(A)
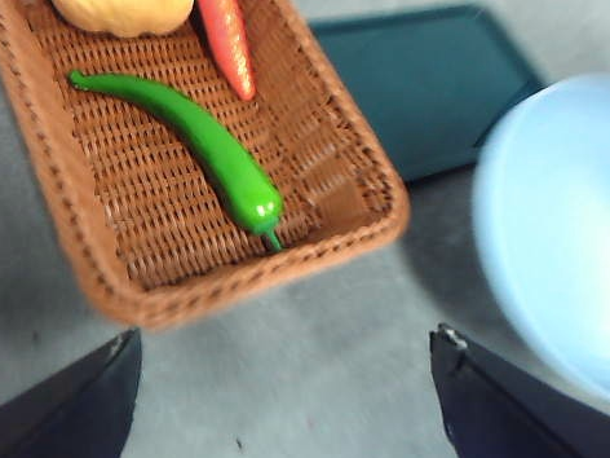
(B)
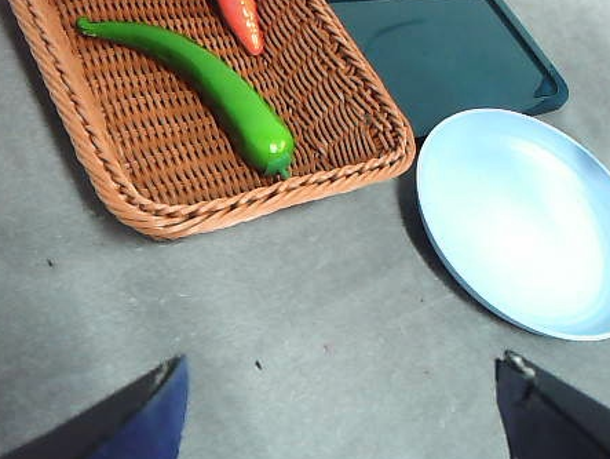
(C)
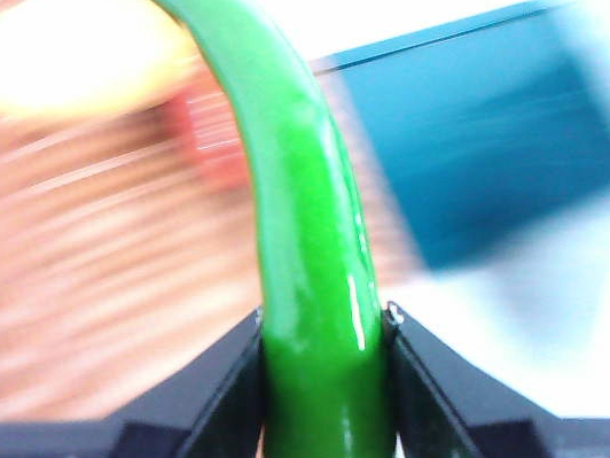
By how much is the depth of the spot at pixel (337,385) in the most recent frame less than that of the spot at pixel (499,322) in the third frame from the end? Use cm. 30.1
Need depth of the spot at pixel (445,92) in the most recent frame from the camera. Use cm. 35.7
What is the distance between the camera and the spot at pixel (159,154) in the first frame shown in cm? 37.0
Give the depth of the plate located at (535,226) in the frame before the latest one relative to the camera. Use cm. 46.8
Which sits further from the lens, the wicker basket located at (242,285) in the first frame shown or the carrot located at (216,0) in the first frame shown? carrot
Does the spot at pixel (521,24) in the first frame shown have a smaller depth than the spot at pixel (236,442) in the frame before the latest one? Nope
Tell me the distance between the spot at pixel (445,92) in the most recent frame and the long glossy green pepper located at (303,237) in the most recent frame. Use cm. 28.7
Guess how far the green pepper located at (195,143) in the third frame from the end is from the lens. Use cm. 35.5
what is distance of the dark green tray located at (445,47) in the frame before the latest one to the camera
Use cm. 54.8
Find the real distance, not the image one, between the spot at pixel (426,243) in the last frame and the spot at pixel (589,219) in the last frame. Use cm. 12.5
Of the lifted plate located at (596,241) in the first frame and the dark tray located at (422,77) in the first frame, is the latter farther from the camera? Yep
